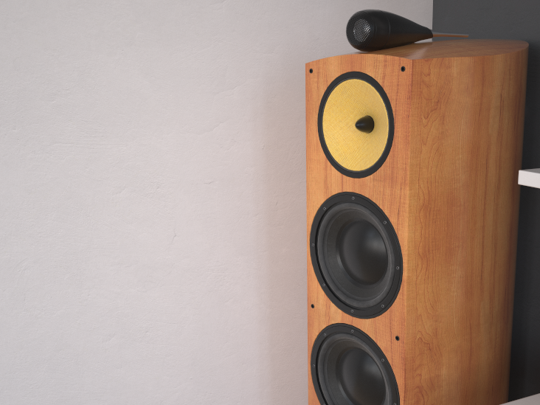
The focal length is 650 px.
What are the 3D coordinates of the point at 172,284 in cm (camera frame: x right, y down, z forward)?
(-21, 17, 139)

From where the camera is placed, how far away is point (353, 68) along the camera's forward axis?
1056mm

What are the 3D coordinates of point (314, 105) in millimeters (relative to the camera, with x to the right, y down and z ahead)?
(78, -168, 1139)

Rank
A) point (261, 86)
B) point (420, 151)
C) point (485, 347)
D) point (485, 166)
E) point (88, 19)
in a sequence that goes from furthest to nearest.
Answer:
point (261, 86) → point (88, 19) → point (485, 347) → point (485, 166) → point (420, 151)

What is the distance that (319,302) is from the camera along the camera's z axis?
1.20m

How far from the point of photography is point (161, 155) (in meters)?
1.34

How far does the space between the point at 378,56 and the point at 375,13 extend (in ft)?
0.26

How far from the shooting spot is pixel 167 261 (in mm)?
1379

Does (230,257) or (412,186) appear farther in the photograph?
(230,257)

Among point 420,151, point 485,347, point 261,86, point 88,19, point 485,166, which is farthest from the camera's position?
point 261,86

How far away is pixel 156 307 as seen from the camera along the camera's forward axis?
4.54 ft

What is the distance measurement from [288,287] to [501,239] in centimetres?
53

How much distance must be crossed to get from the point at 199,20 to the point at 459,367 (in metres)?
0.83

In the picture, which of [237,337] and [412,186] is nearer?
[412,186]

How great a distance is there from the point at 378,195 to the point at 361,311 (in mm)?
211

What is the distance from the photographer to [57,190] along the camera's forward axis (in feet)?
4.15

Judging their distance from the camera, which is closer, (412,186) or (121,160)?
(412,186)

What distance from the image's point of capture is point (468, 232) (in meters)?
1.07

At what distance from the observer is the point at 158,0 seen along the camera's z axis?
1.28 meters

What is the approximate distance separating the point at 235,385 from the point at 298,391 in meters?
0.17

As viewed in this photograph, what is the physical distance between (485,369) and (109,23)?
95 centimetres

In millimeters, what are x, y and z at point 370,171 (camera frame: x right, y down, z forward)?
(163, -50, 1055)

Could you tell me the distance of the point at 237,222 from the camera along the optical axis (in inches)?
56.2
